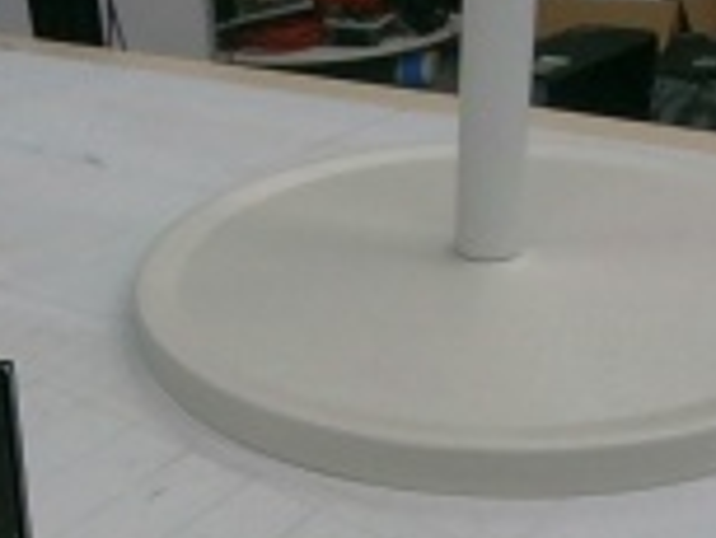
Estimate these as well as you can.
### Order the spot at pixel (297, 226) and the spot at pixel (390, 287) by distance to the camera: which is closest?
That's the spot at pixel (390, 287).

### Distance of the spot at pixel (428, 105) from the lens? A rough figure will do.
The depth is 485 mm.

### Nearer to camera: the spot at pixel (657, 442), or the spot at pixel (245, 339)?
Going with the spot at pixel (657, 442).

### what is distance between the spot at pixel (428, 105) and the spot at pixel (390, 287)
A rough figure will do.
Roughly 220 mm.

